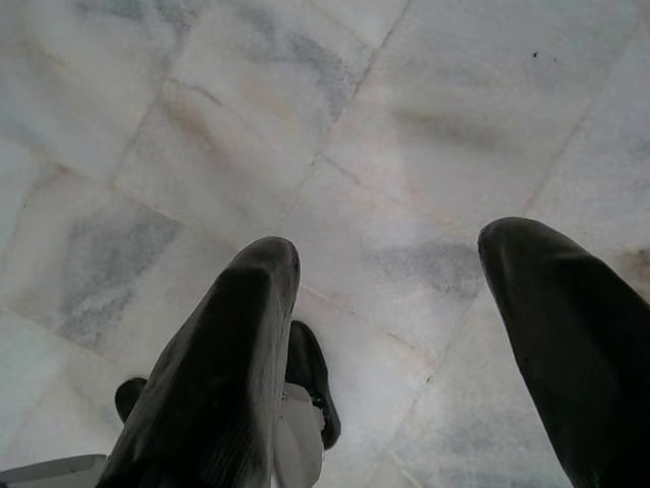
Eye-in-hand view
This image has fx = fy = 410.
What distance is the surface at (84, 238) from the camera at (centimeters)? 66.0 centimeters
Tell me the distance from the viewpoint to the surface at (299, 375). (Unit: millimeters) 615 millimeters
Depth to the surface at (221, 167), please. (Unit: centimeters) 65.5 centimeters
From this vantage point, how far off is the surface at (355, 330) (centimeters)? 64.2 centimeters
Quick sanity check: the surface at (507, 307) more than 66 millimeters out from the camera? yes
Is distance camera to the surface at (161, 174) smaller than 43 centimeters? no
